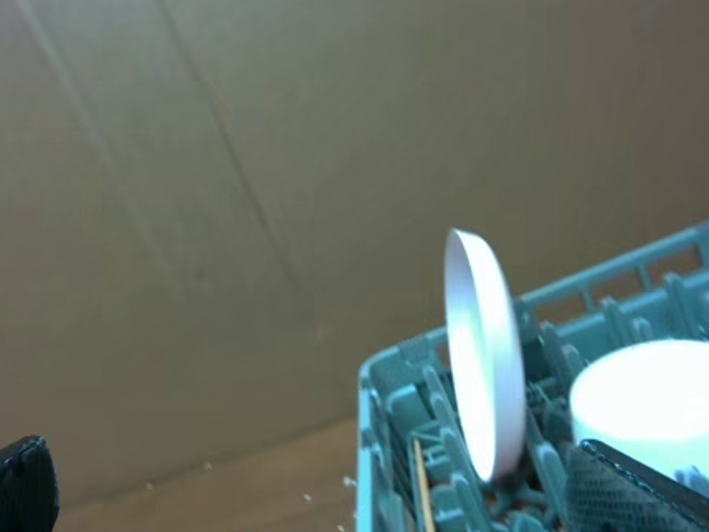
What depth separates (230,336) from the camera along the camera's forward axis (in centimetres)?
65.1

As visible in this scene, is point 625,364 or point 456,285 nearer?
point 625,364

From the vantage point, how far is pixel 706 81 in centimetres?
53.5

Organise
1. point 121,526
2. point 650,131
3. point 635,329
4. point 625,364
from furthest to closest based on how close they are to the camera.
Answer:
point 121,526 → point 650,131 → point 635,329 → point 625,364

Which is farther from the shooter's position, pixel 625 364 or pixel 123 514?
pixel 123 514

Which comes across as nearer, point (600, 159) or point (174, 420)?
point (600, 159)

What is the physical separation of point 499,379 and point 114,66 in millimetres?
520

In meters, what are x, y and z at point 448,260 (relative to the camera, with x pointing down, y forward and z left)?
(-0.005, 0.459, -0.078)

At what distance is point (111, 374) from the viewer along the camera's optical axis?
2.244 ft

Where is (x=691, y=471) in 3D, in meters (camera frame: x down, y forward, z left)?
(0.094, 0.256, -0.154)

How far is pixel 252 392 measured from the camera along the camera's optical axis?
0.669 meters

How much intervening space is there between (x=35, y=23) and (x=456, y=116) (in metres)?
0.475

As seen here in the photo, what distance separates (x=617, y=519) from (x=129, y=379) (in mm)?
696

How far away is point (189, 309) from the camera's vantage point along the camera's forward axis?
2.122ft

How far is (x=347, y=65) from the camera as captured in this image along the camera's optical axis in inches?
21.79

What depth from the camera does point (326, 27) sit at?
0.545 meters

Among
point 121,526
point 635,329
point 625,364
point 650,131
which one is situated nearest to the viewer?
point 625,364

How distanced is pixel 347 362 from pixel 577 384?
0.329 m

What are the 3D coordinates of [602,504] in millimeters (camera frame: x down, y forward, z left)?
(38, 87, -39)

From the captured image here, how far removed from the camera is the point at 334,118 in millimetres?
570

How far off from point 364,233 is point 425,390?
0.183 meters

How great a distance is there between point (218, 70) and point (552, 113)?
347mm

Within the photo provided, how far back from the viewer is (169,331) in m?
0.657
